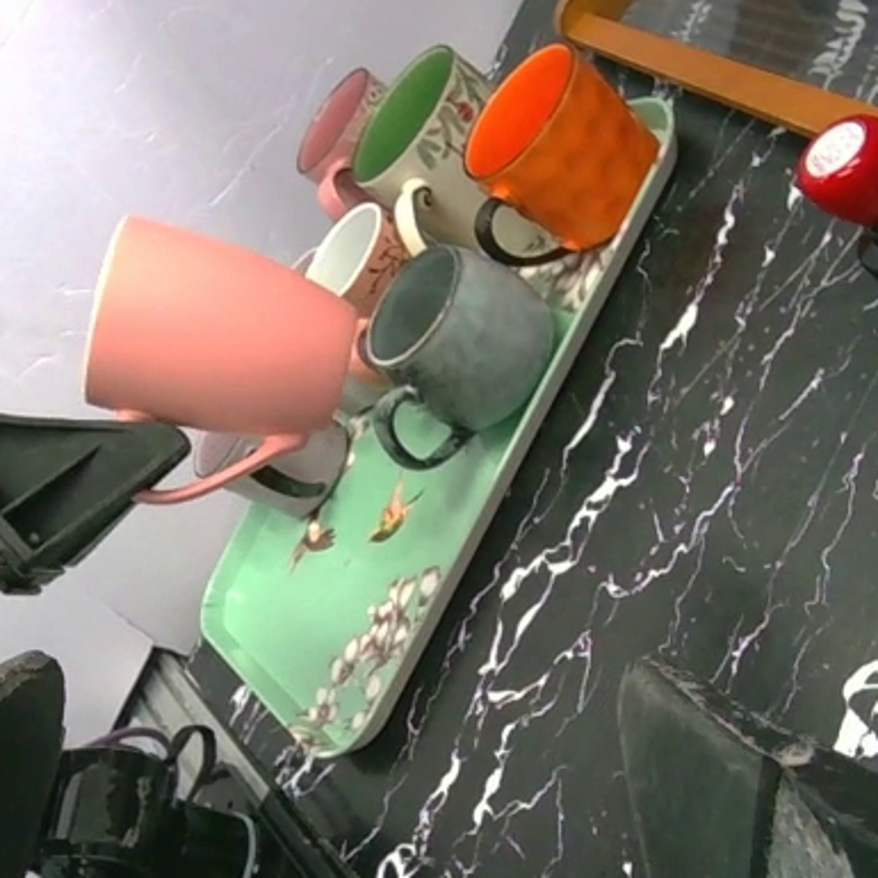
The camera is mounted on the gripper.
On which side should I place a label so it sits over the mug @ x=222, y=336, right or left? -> Left
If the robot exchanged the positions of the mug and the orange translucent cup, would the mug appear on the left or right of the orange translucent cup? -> Right
